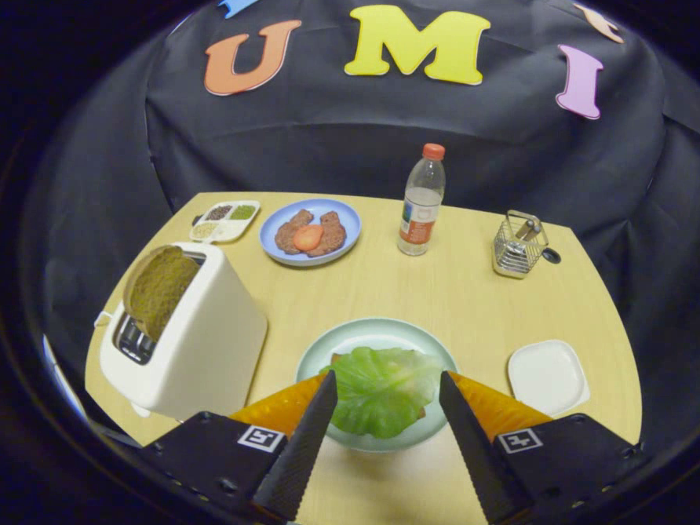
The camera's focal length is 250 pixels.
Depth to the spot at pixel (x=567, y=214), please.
61.6 centimeters, roughly.
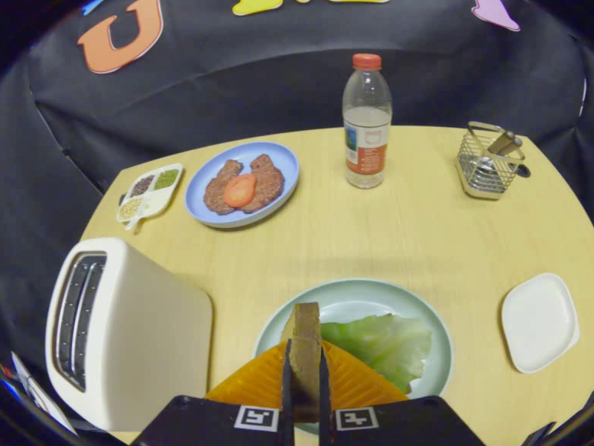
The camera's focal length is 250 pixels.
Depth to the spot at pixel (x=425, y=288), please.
25.6 centimeters, roughly.
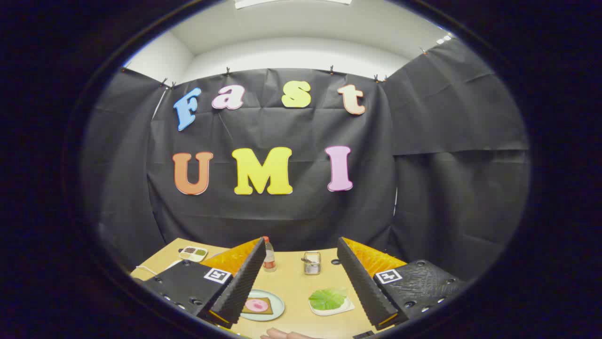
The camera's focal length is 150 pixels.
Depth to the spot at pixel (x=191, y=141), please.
75.1 centimeters, roughly.
